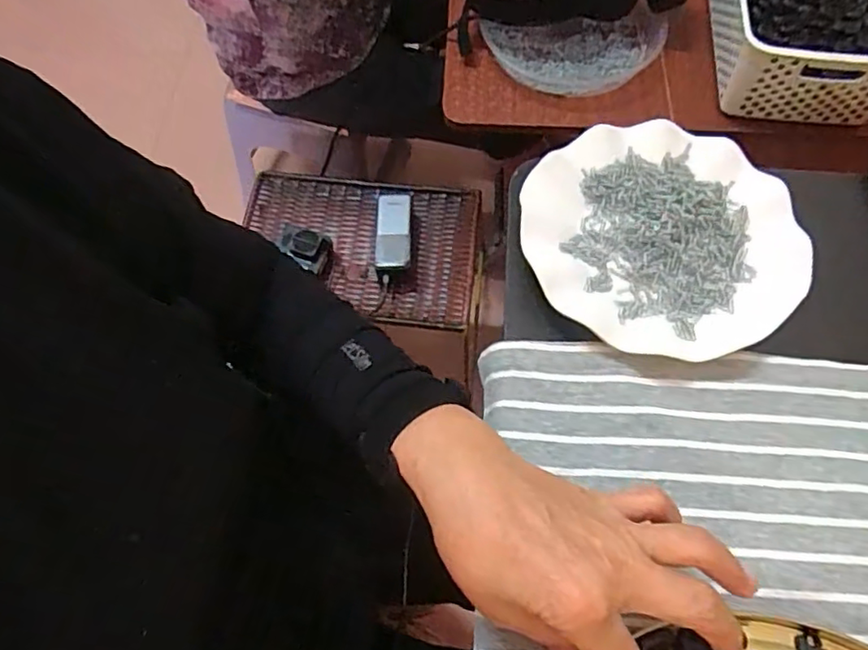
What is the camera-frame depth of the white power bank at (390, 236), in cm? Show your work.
Opposite edges: (393, 193), (392, 270)
Actual span across the view: about 11.5 cm
Apparent span = sqrt((393 - 392)^2 + (270 - 193)^2) = 77 px
Focal length: about 610 px
Depth = focal length * actual span / apparent span = 610 * 11.5 / 77 = 91.1 cm
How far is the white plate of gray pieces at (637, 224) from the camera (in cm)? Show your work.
Opposite edges: (519, 244), (813, 244)
Actual span across the view: about 20.0 cm
Apparent span = 813 - 519 = 294 px
Depth = focal length * actual span / apparent span = 610 * 20.0 / 294 = 41.5 cm
